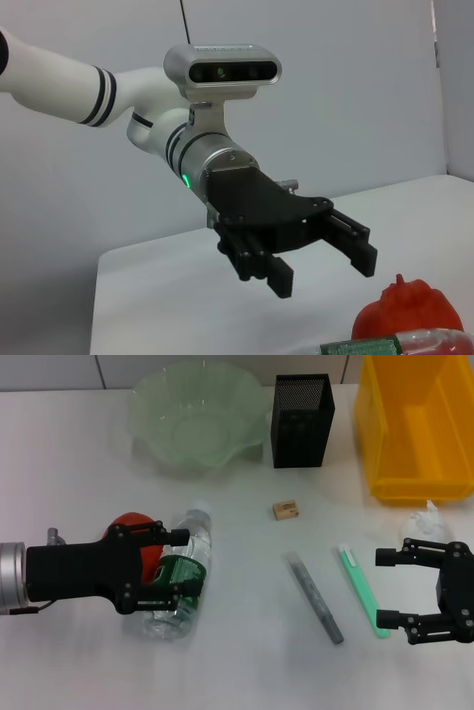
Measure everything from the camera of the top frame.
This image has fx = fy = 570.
- Range to the orange at (409,310) in millimetres?
= 444
- I'd like the distance from the camera to the spot at (424,65). Answer in millimetres.
= 943
- I'd like to know the distance between the orange at (409,310) and the spot at (166,209). Answer in millimetres.
= 513
- Distance, the spot at (424,65) to the spot at (401,129) in millimetres?
= 112
- How far off is the spot at (26,89) from whoever took this picture in millimetres?
= 510
